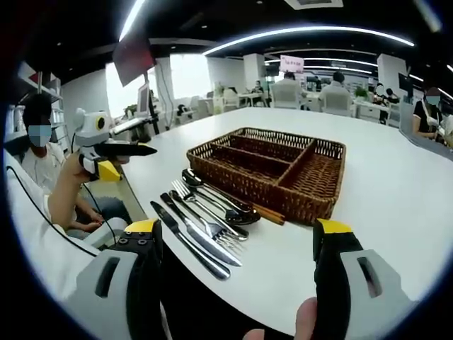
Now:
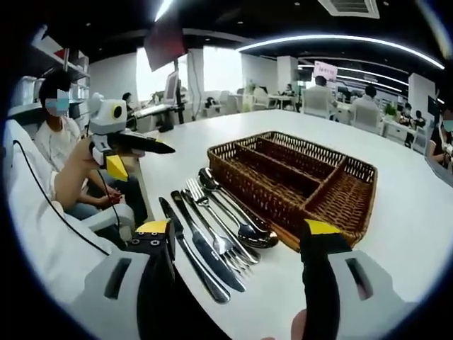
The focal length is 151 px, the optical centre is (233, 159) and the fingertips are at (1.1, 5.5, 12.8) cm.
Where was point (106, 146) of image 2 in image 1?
[95, 155]
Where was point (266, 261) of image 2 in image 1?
[254, 236]
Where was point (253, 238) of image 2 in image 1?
[238, 218]
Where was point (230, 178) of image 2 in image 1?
[210, 174]
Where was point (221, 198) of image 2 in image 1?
[205, 192]
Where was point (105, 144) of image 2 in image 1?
[93, 153]
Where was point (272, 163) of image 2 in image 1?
[246, 155]
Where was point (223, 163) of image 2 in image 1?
[202, 161]
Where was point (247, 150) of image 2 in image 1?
[222, 147]
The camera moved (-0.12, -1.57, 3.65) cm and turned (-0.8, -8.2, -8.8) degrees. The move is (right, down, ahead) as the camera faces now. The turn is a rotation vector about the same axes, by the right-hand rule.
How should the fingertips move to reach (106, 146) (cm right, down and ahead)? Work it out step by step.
In image 1: (95, 155)
Lens distortion: too large to triangulate
Estimated depth ≈ 18.7 cm
Right of the camera ≈ -21.7 cm
Down from the camera ≈ -2.3 cm
From the fingertips = (right, down, depth) − fingertips = (-21.7, -2.3, 18.7) − (1.1, 5.5, 12.8) = (-22.8, -7.8, 5.9) cm
Between the fingers? no
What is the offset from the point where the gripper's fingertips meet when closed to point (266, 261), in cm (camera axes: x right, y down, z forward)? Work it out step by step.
In image 1: (254, 236)
Lens distortion: too large to triangulate
Estimated depth ≈ 15.9 cm
Right of the camera ≈ 4.2 cm
Down from the camera ≈ 13.2 cm
From the fingertips = (right, down, depth) − fingertips = (4.2, 13.2, 15.9) − (1.1, 5.5, 12.8) = (3.1, 7.7, 3.1) cm
Between the fingers? no
